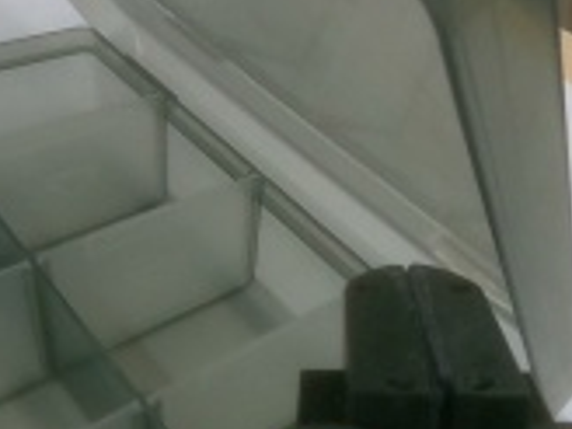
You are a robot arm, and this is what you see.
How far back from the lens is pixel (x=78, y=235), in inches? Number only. 9.5
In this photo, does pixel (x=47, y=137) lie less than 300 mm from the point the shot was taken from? Yes.
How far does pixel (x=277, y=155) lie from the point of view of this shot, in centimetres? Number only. 20.2
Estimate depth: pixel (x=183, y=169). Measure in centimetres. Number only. 24.1
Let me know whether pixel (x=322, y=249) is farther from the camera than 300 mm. No.
